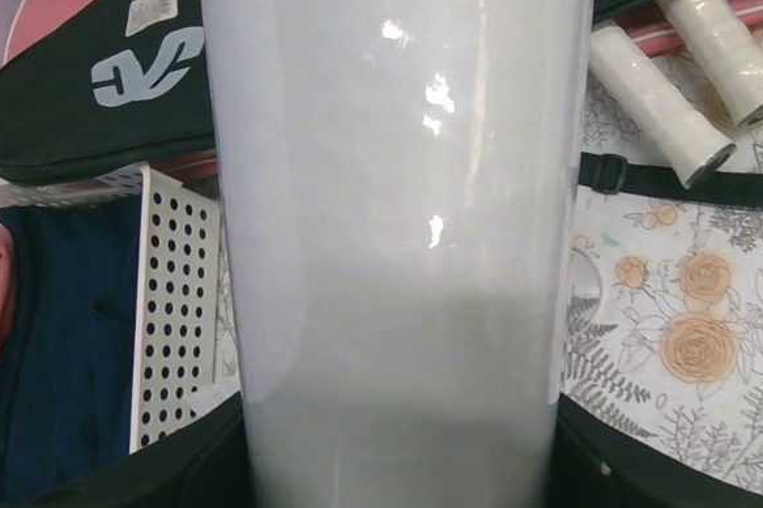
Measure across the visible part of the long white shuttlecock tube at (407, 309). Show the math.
True size: about 5.5 cm
Endpoints: (237, 309), (565, 309)
Size in pixels = 565 - 237 = 328 px
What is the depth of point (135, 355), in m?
0.360
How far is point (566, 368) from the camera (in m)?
0.344
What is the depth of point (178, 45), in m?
0.434
